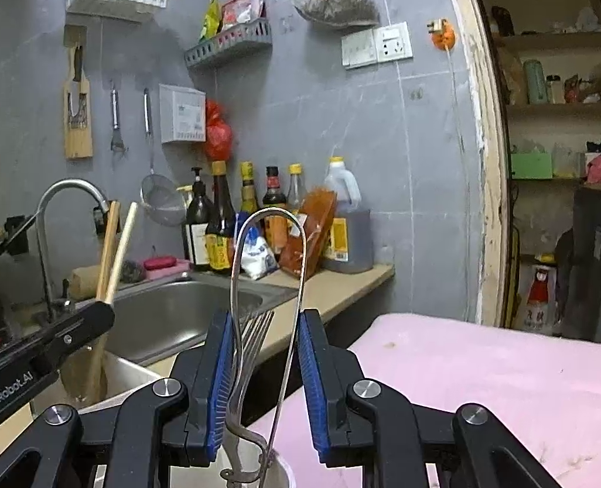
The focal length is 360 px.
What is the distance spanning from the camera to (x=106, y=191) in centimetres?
77.3

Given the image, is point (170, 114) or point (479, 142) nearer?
point (479, 142)

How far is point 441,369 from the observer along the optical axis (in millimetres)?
356

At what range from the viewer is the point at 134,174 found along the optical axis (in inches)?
32.82

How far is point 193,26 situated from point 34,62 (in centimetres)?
52.4

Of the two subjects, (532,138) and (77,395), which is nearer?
(77,395)

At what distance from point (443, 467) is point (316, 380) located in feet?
0.134

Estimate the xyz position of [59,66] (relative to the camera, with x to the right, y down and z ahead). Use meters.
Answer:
(-0.555, -0.415, 0.630)

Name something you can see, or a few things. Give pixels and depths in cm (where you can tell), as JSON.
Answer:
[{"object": "pink-covered tabletop", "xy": [526, 391], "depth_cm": 28.4}, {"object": "fork", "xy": [249, 362]}, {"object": "looped wire utensil handle", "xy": [271, 303]}]

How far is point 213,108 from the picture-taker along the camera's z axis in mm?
945

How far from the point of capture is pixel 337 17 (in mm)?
689

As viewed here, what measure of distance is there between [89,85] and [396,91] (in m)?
0.718

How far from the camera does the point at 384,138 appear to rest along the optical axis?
76.7 centimetres

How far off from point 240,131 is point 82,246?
0.546 m

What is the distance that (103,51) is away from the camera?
28.18 inches

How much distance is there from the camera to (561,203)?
5.051 feet

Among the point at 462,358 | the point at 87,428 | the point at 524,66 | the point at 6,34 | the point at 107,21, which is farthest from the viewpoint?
the point at 524,66

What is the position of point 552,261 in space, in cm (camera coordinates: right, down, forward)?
(126.9, 10.1, 148.7)
